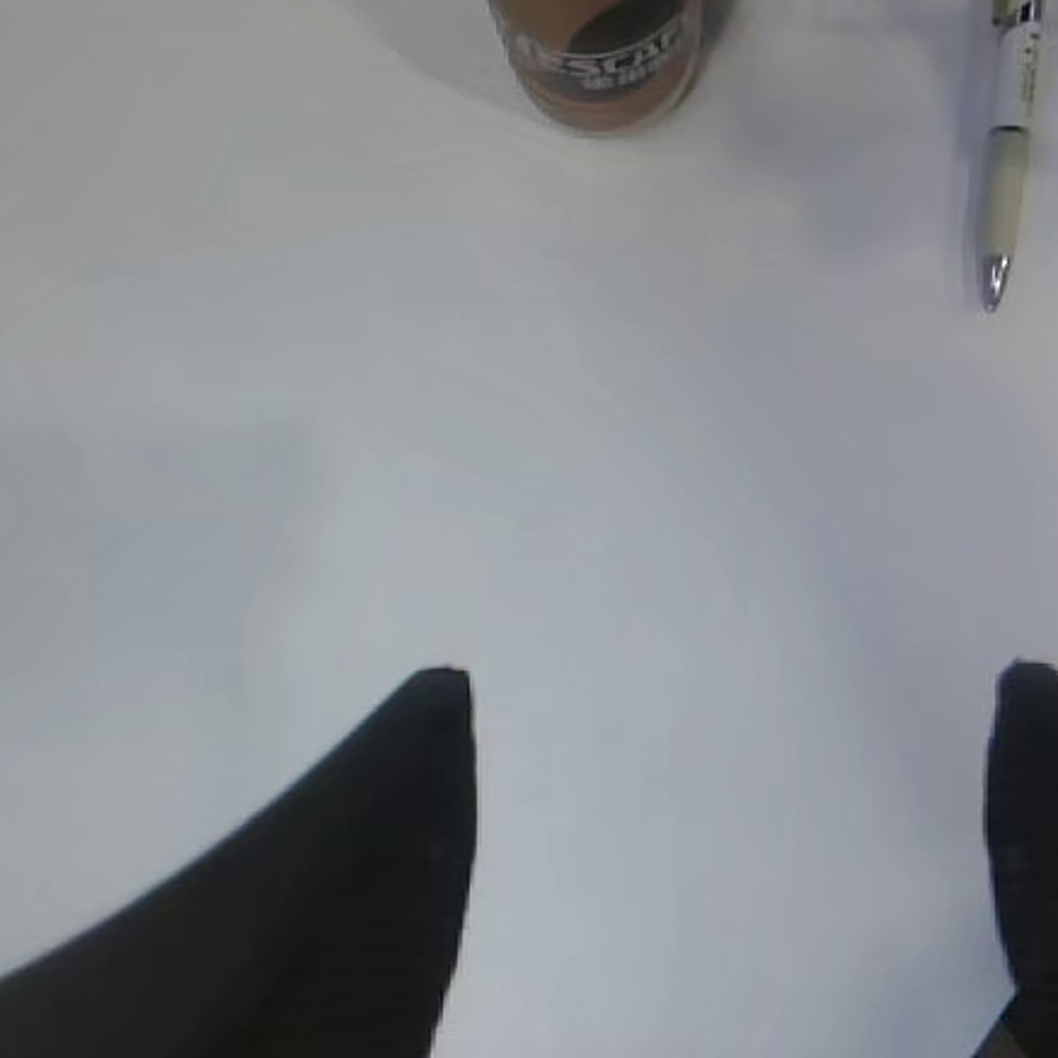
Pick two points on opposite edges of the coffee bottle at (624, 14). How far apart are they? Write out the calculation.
Actual size ≈ 5.3 cm
Opposite edges: (495, 14), (700, 14)
Size in pixels = 700 - 495 = 205 px
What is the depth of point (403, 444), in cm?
35.6
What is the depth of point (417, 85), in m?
0.366
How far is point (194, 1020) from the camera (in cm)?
6.4
